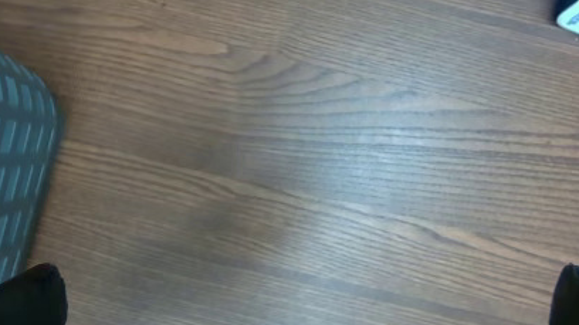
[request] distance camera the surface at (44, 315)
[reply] 0.092 meters
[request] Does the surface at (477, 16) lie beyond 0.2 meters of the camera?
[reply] yep
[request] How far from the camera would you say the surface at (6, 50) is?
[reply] 0.434 meters
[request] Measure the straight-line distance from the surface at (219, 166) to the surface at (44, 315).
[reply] 0.348 meters
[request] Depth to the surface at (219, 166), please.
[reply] 0.438 meters
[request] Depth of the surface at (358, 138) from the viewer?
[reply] 0.440 meters
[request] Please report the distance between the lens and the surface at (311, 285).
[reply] 0.439 meters
